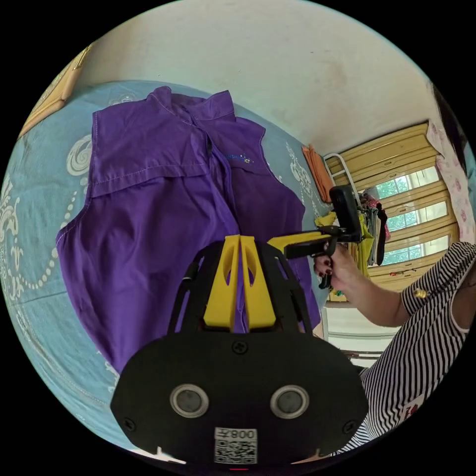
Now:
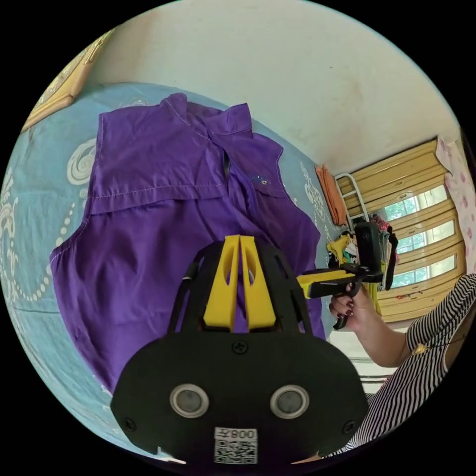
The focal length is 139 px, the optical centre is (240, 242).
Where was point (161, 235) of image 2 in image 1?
[154, 207]
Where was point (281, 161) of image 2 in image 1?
[264, 141]
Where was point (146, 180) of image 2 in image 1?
[139, 164]
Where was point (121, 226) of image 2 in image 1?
[119, 203]
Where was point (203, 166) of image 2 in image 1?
[188, 149]
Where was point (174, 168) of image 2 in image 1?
[162, 152]
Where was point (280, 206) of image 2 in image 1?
[264, 182]
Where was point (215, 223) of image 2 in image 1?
[201, 196]
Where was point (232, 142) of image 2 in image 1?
[215, 126]
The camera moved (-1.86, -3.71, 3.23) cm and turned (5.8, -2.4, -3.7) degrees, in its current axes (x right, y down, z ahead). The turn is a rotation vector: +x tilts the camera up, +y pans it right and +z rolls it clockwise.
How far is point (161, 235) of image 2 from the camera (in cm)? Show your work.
Match in image 1: (154, 207)
Lens distortion: too large to triangulate
Depth by eye: about 18.6 cm
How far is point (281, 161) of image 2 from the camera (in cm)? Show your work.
Match in image 1: (264, 141)
Lens distortion: too large to triangulate
Depth by eye: about 58.5 cm
